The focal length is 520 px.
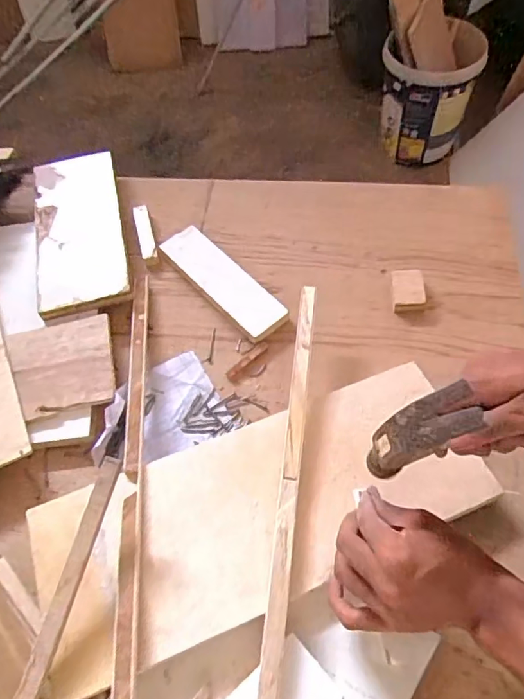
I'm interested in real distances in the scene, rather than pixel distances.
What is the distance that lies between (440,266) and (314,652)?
0.482 m

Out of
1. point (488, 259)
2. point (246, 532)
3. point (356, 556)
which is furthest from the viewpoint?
point (488, 259)

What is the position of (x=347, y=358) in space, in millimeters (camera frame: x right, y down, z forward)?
(103, 11, 621)

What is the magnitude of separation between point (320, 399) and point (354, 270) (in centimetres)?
21.0

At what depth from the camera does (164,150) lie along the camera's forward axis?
86.65 inches

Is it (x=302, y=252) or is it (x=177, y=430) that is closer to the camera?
(x=177, y=430)

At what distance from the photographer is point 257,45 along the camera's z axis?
2.473 metres

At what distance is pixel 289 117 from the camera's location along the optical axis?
2065 millimetres

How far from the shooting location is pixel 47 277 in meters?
0.677

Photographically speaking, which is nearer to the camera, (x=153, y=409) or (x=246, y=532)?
(x=246, y=532)

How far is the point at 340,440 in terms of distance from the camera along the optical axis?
552mm

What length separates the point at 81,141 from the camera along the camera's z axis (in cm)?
220.8

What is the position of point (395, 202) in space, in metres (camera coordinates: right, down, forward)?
(0.195, -0.215, 0.756)

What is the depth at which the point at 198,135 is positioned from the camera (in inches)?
83.13

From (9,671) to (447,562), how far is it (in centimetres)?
38.6

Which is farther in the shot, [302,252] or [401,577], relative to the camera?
[302,252]

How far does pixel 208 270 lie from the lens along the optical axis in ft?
2.246

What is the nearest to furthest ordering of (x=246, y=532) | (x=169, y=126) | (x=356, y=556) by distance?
(x=356, y=556)
(x=246, y=532)
(x=169, y=126)

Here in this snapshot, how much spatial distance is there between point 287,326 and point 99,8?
2.074 m

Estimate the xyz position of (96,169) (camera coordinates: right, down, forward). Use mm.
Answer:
(-245, -266, 765)

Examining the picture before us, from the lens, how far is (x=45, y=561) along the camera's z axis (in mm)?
499

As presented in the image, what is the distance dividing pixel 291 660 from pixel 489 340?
41.6 centimetres

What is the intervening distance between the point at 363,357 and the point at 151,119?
1.863 m
